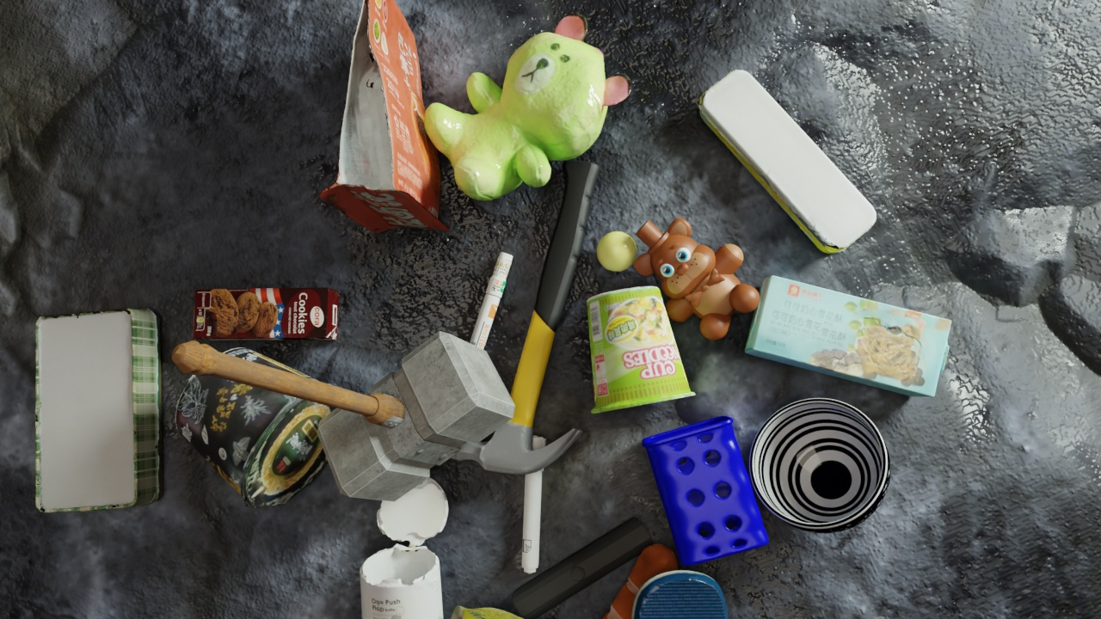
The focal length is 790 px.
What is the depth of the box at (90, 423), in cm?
81.6
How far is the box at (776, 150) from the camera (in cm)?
78.3
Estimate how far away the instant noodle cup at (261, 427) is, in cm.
76.2
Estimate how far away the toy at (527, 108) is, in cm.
78.5
